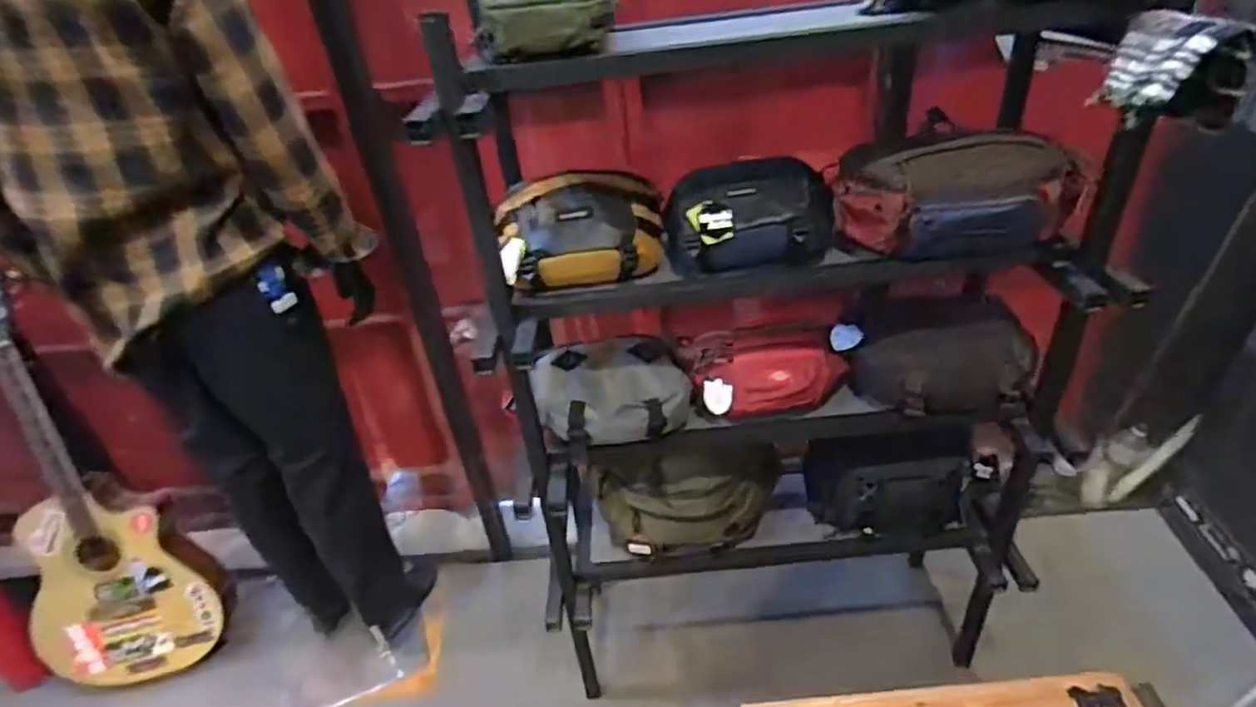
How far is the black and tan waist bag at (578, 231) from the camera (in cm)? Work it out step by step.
Endpoints: (495, 230), (663, 230)
True span ≈ 24.9 cm
Span in pixels = 663 − 495 = 168 px
Focal length ≈ 660 px
Depth = focal length × true span ÷ span in pixels = 660 × 24.9 ÷ 168 = 97.8 cm
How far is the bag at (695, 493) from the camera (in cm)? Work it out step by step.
Endpoints: (590, 489), (779, 471)
True span ≈ 35.7 cm
Span in pixels = √((779 − 590)² + (489 − 471)²) = 190 px
Depth = focal length × true span ÷ span in pixels = 660 × 35.7 ÷ 190 = 124.0 cm
